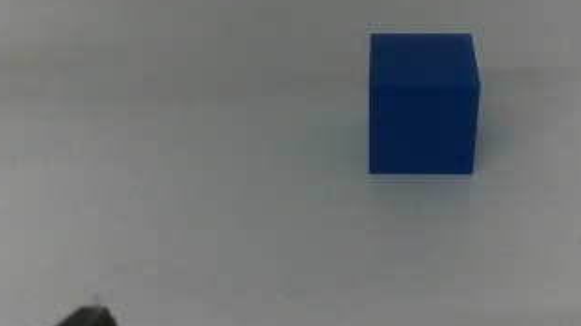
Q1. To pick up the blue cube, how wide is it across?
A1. About 1.9 inches

